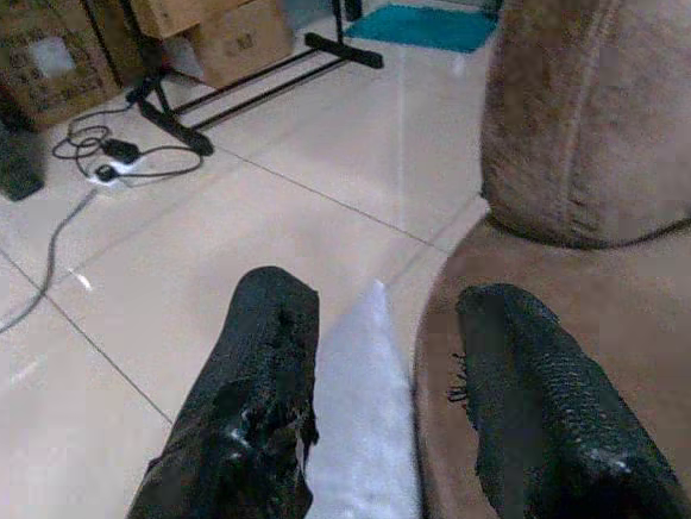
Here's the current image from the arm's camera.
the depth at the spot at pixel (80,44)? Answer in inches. Approx. 53.0 in
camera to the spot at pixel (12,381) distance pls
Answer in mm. Approx. 801 mm
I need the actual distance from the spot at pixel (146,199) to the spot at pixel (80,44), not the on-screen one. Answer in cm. Approx. 60.3 cm
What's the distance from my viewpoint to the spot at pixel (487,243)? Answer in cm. Approx. 41.7 cm
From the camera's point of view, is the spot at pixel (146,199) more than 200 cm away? No
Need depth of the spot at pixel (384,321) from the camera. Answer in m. Approx. 0.382 m
